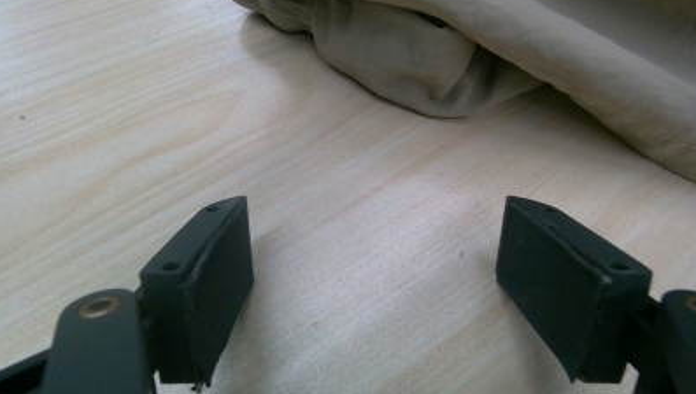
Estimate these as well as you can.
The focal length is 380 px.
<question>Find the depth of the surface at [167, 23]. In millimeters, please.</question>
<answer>162 mm</answer>
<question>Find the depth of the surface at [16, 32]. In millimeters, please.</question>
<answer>158 mm</answer>
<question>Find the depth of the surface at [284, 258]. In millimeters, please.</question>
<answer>111 mm</answer>
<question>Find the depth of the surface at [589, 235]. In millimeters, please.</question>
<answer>73 mm</answer>
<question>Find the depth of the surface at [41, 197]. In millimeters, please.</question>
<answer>119 mm</answer>
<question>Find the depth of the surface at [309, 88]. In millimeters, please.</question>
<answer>145 mm</answer>
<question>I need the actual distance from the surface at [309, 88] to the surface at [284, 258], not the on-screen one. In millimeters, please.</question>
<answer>68 mm</answer>
